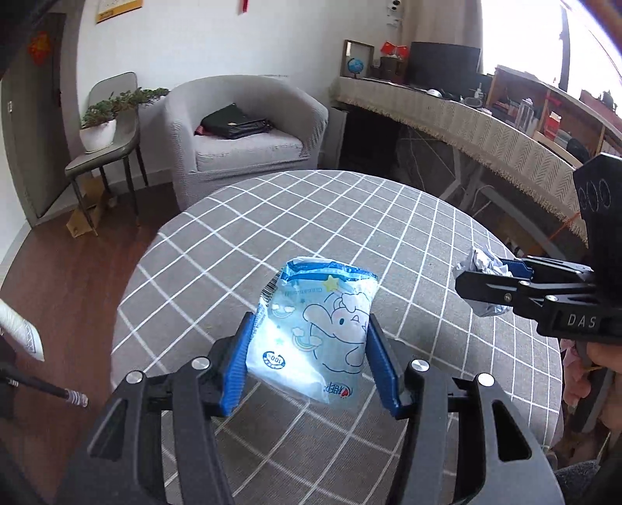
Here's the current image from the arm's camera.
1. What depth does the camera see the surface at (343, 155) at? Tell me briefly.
Somewhere near 57.1 in.
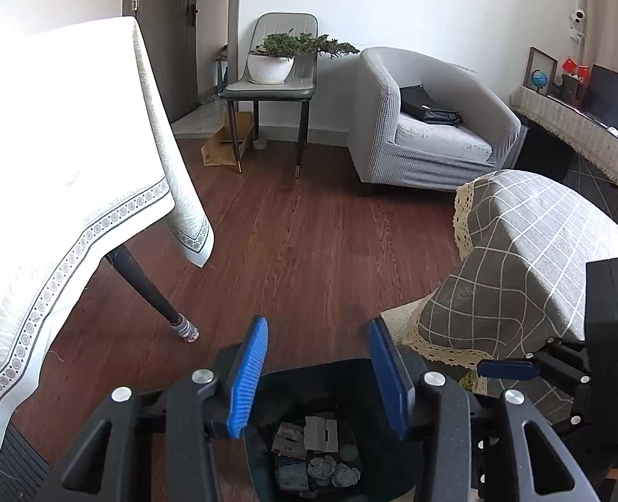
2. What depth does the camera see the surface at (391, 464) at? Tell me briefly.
Somewhere near 14.0 in.
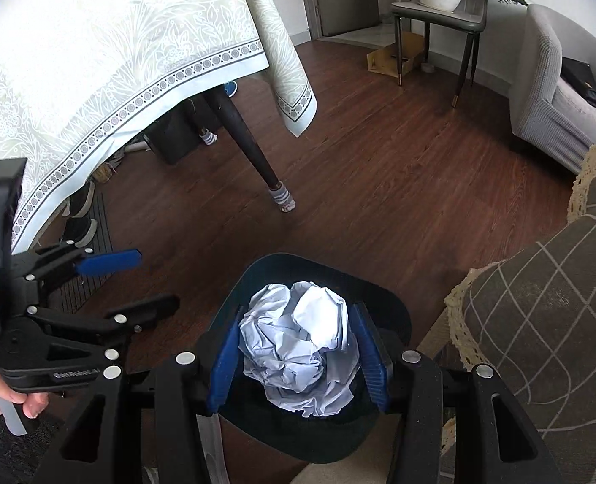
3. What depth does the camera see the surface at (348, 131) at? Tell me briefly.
Somewhere near 34.7 in.
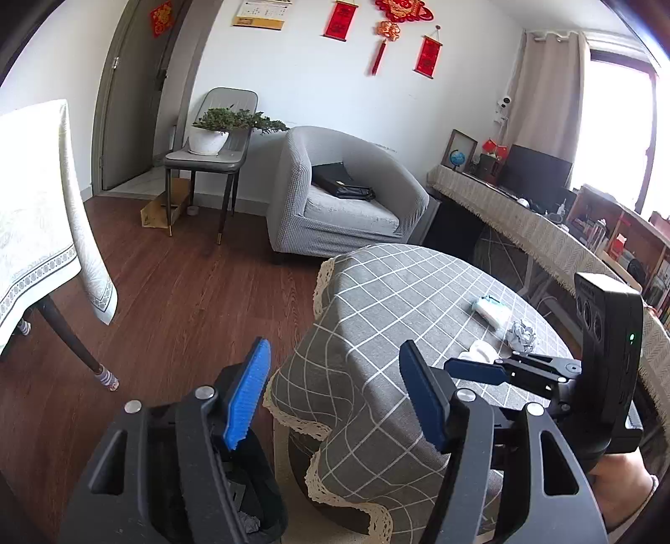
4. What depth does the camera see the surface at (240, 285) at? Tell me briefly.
Somewhere near 41.0 in.
